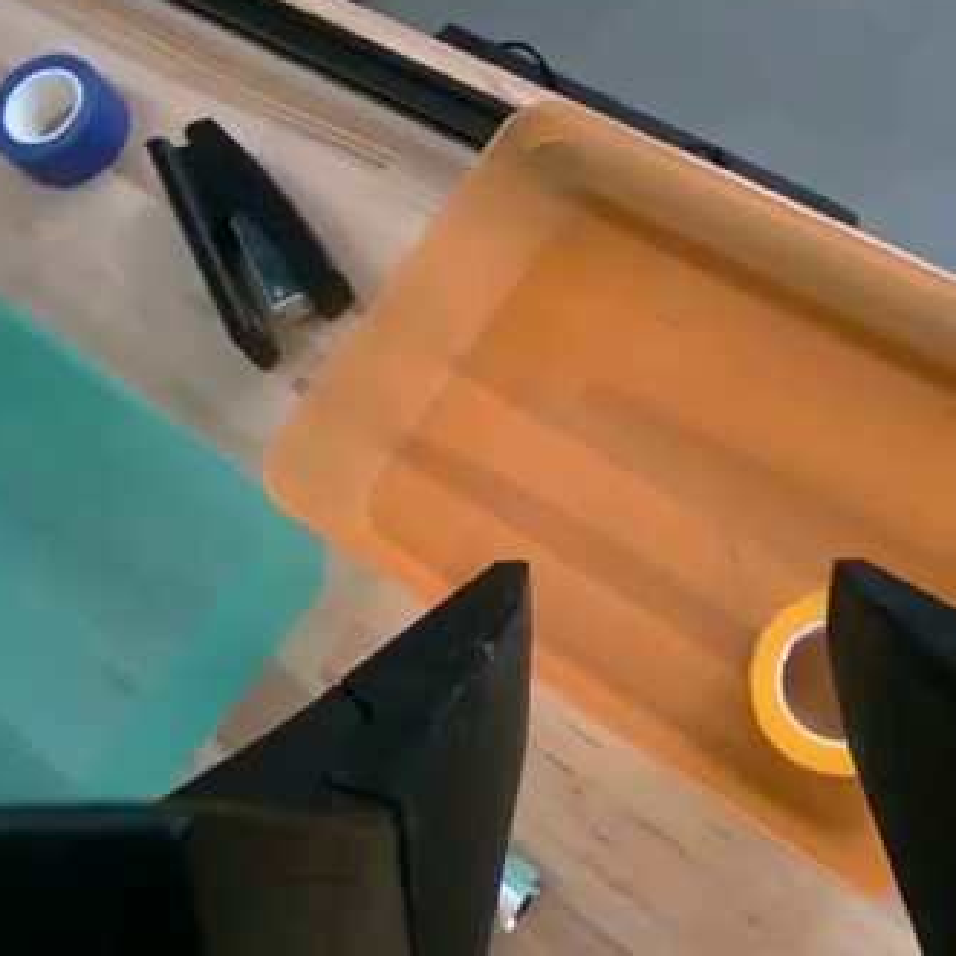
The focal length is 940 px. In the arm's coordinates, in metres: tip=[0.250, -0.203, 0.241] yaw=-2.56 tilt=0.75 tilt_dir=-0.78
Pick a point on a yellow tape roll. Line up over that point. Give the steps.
Yellow tape roll: pixel (795, 697)
Spot straight below the gripper: (761, 728)
Gap right in the image ≈ 0.013 m
Gap up in the image ≈ 0.012 m
Image right, in the arm's axes = (cos(yaw), sin(yaw)) = (cos(-2.56), sin(-2.56)) = (-0.836, -0.549)
Image up, in the arm's axes = (-sin(yaw), cos(yaw)) = (0.549, -0.836)
Move = gap right × image right + gap up × image up = 0.013 × (-0.836, -0.549) + 0.012 × (0.549, -0.836) = (-0.004, -0.017) m
Goal = tip + move = (0.250, -0.203) + (-0.004, -0.017) = (0.246, -0.220) m
Length of the move = √((-0.004)² + (-0.017)²) = 0.017 m
Lined up before the move (within 0.02 m)? 0.017 < 0.02, so yes
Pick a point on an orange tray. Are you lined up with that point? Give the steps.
Orange tray: pixel (659, 394)
Spot straight below the gripper: (761, 728)
Gap right in the image ≈ -0.034 m
Gap up in the image ≈ 0.135 m
Image right, in the arm's axes = (cos(yaw), sin(yaw)) = (cos(-2.56), sin(-2.56)) = (-0.836, -0.549)
Image up, in the arm's axes = (-sin(yaw), cos(yaw)) = (0.549, -0.836)
Move = gap right × image right + gap up × image up = -0.034 × (-0.836, -0.549) + 0.135 × (0.549, -0.836) = (0.103, -0.094) m
Goal = tip + move = (0.250, -0.203) + (0.103, -0.094) = (0.353, -0.297) m
Length of the move = √(0.103² + (-0.094)²) = 0.139 m
Lined up (within 0.02 m)? 0.139 ≥ 0.02, so no
